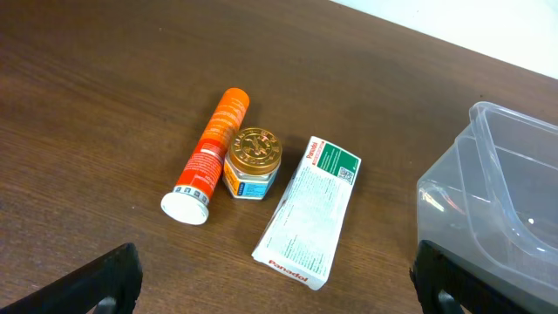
Query: If the gripper moved left, as seen from its wrist camera, would that carry it toward the orange bottle at pixel (185,201)?
Result: yes
Query: If you stood in front of the camera facing into its lens, which hand would be on the side of the orange bottle at pixel (185,201): left or right?
Result: right
